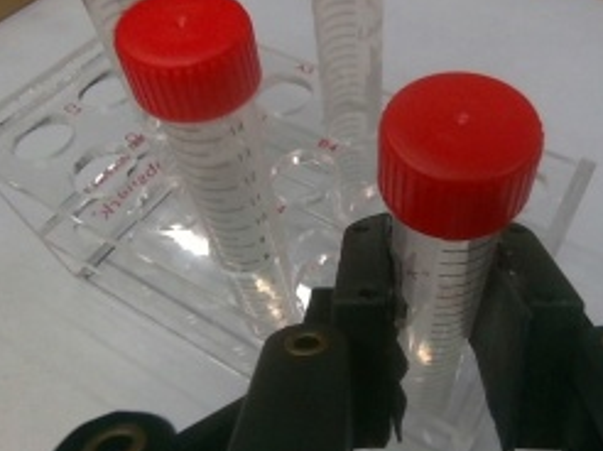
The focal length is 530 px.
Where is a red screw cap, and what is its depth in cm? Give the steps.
Location: (459, 128)
Endpoints: (462, 74), (462, 238)
Apparent size = 238 - 74 = 164 px
True size ≈ 2.2 cm
Distance = focal length × true size / apparent size = 530 × 2.2 / 164 = 7.1 cm
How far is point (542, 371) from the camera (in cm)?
7.6
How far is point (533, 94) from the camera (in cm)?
25.9
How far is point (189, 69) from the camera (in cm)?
7.6
